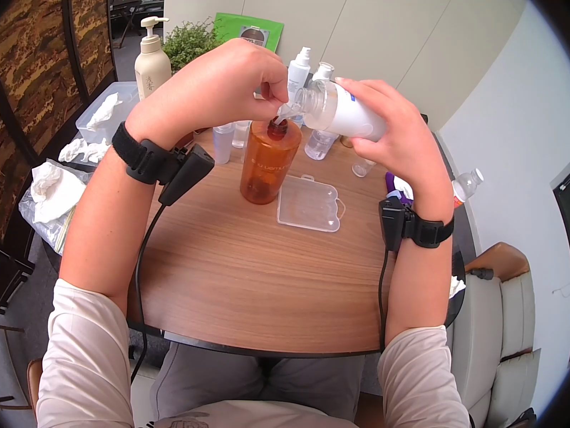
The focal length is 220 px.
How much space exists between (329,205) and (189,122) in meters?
0.293

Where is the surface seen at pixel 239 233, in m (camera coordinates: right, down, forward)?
(-0.071, 0.030, 0.340)

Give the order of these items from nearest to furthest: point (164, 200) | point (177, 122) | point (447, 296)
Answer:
point (177, 122) → point (164, 200) → point (447, 296)

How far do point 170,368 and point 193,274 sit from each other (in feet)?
0.777

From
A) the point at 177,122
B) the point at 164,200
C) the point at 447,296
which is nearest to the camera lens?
the point at 177,122

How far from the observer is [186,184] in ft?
0.696

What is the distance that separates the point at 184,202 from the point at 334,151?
0.352 meters

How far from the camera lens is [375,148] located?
0.235 metres

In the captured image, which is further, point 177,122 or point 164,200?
point 164,200

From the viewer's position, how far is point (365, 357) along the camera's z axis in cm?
43.4

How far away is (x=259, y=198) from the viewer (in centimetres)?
36.9

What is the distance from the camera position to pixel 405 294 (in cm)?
27.1

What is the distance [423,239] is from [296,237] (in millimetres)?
202

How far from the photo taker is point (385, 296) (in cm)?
31.4

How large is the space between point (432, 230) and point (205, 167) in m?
0.263

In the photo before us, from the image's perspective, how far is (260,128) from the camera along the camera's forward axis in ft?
0.863

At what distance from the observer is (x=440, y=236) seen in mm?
217

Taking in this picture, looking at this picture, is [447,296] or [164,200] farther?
[447,296]

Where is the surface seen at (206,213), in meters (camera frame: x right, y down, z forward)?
(-0.127, -0.001, 0.340)

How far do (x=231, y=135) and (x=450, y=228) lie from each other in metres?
0.354

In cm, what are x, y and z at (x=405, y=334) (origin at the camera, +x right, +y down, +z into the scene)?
(18.4, 17.9, 25.9)

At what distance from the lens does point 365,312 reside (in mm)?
335
